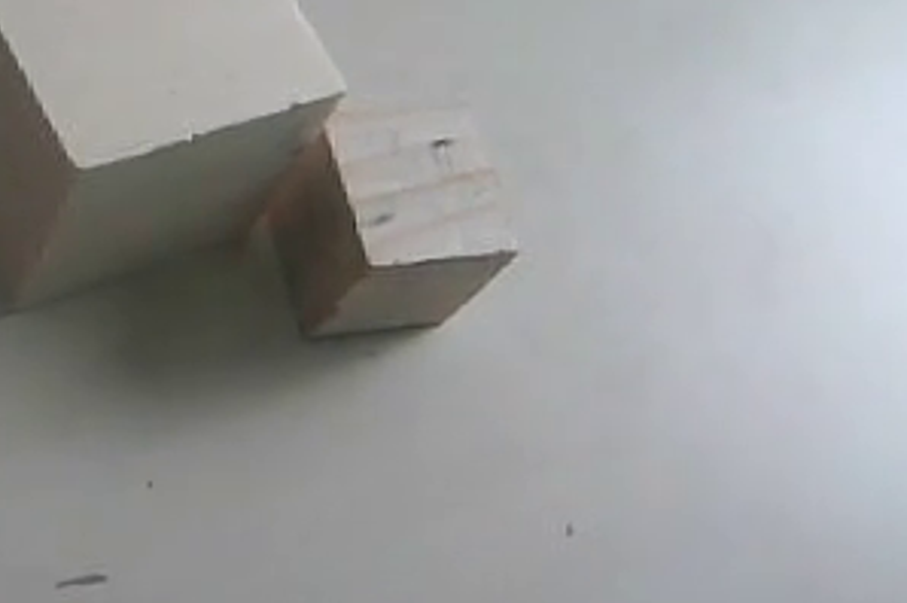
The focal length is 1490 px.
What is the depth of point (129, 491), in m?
0.403
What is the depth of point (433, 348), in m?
0.455
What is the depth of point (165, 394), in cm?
42.0
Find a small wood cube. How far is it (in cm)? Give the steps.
Position in the image: (388, 220)
Edges: (277, 254), (497, 184)
Apparent size = sqrt((497 - 277)^2 + (254 - 184)^2) = 231 px
Actual size: about 6.8 cm
Distance = focal length * actual size / apparent size = 1490 * 6.8 / 231 = 43.9 cm
